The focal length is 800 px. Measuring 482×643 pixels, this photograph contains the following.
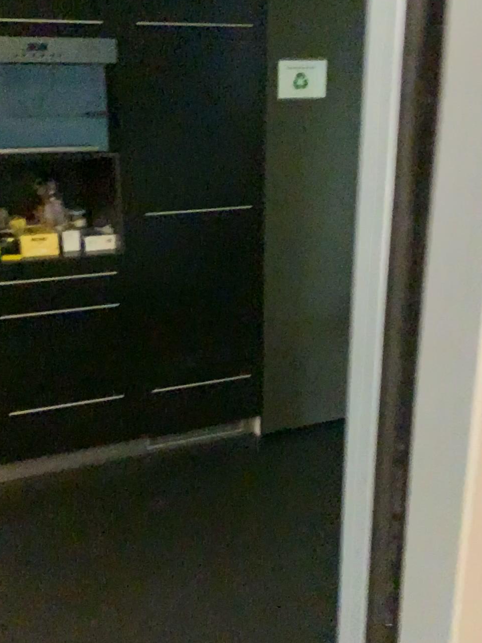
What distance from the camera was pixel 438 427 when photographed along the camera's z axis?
0.39 metres

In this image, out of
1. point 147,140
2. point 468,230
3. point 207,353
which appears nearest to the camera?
point 468,230

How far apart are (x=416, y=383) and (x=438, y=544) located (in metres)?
0.08

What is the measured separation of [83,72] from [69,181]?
656mm

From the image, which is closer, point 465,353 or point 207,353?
point 465,353

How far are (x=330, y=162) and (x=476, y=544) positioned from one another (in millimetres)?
3078

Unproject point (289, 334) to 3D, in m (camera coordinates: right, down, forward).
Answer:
(0.21, 0.06, 3.48)

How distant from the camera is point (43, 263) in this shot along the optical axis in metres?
2.95

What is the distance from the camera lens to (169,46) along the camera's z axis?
2933 mm

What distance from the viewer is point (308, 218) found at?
11.1 ft

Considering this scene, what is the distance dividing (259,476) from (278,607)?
872 mm

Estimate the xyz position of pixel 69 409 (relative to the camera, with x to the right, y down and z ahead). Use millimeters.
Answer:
(-683, 348, 3146)

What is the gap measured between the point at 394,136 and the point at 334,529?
2581 mm

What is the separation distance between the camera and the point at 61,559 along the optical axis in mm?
2642

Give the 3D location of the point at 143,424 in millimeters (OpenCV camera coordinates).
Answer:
(-405, 428, 3306)

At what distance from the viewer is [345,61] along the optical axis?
3.29 m

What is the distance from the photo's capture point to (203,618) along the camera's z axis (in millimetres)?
2344

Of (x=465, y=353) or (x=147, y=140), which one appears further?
(x=147, y=140)

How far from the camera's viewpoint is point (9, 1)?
2.69 m

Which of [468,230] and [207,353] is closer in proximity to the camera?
[468,230]

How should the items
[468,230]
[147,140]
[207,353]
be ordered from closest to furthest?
[468,230] → [147,140] → [207,353]

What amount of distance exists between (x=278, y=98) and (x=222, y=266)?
70 centimetres

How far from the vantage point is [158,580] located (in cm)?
252
